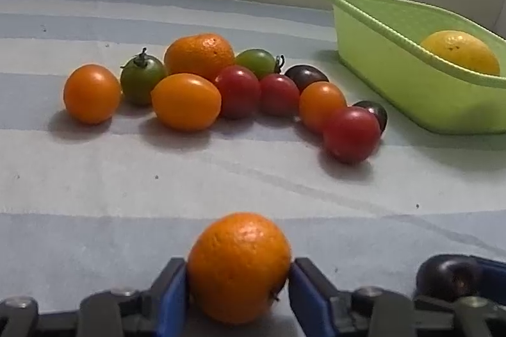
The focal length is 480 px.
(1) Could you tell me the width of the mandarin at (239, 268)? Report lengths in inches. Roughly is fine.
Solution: 1
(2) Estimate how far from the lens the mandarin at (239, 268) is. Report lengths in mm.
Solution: 136
